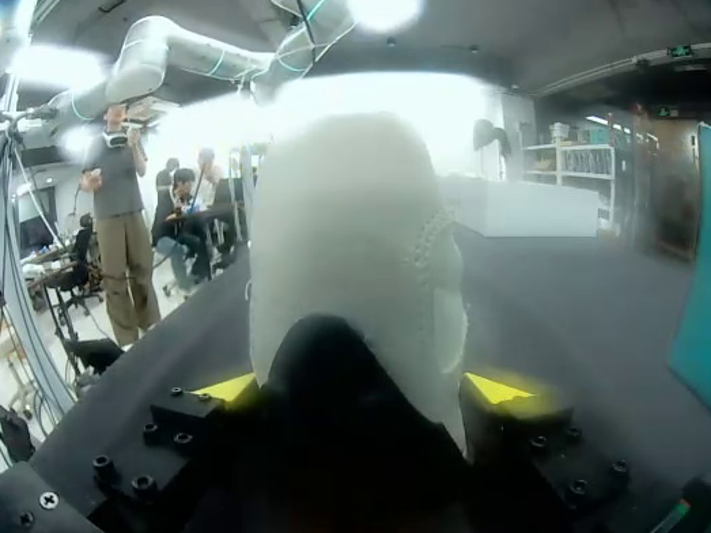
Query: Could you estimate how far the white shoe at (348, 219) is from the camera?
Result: 7cm
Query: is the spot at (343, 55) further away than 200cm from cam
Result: Yes
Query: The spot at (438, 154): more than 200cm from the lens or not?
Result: Yes
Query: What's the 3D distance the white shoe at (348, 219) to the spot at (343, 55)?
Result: 538cm
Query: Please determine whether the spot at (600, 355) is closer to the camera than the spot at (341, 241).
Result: No
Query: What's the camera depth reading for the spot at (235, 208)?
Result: 217cm
